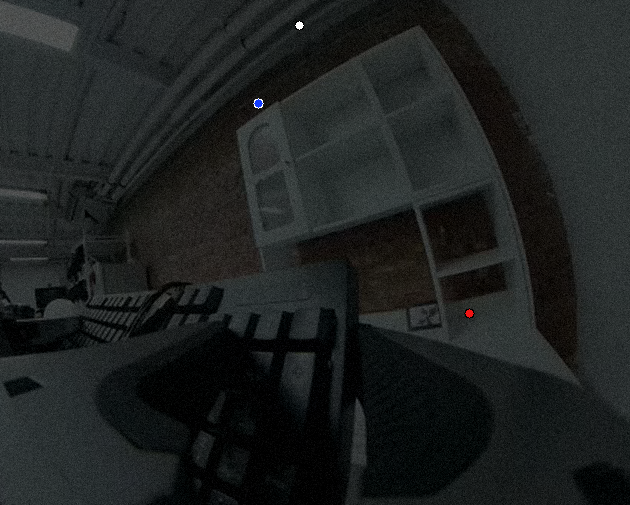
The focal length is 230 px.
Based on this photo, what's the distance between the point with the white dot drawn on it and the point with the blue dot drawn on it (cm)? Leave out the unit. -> 61.8
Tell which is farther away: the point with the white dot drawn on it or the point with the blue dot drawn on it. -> point with the blue dot drawn on it
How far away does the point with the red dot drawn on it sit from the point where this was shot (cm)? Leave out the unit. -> 86.5
